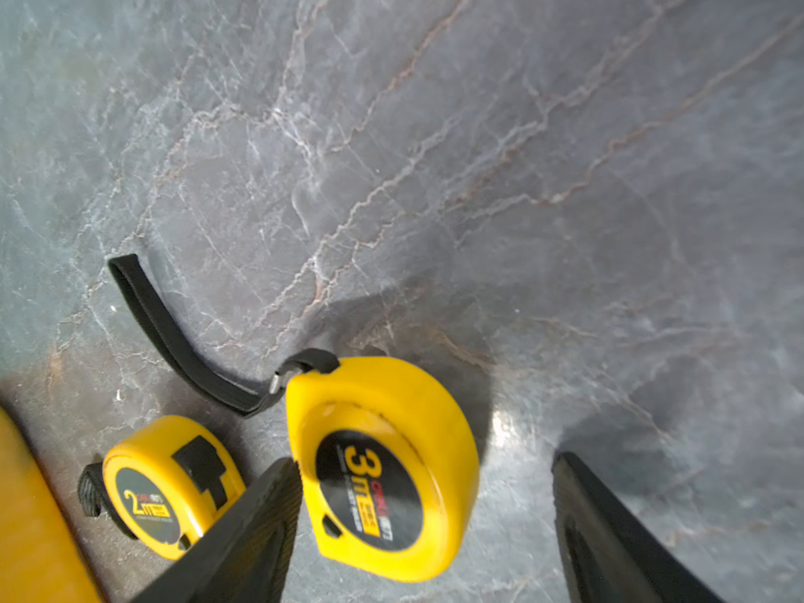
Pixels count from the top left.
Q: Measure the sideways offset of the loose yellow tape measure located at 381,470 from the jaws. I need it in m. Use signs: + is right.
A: -0.011
